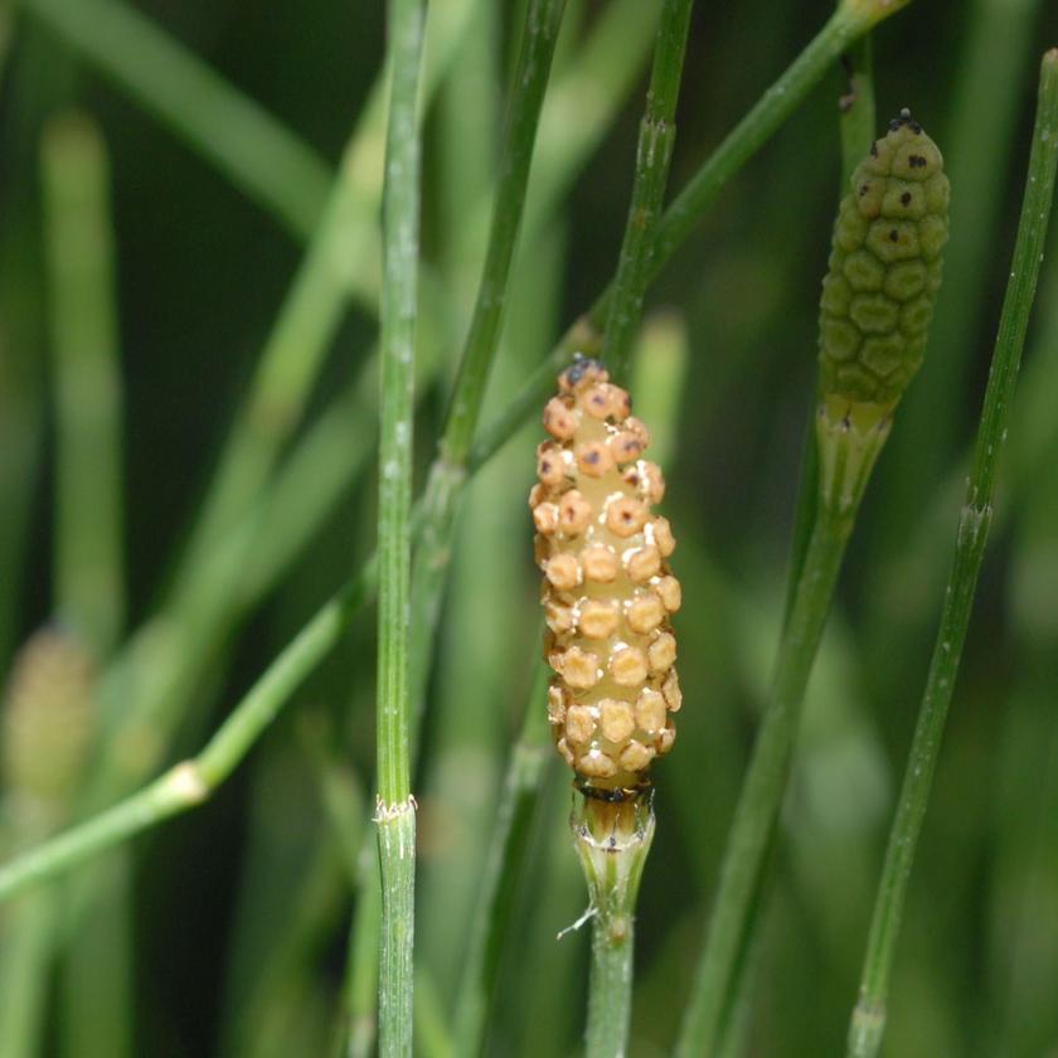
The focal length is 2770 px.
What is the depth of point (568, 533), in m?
0.12
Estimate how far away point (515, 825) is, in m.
0.14
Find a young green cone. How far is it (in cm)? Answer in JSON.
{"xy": [878, 300], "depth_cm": 12.3}
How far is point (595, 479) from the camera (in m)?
0.11
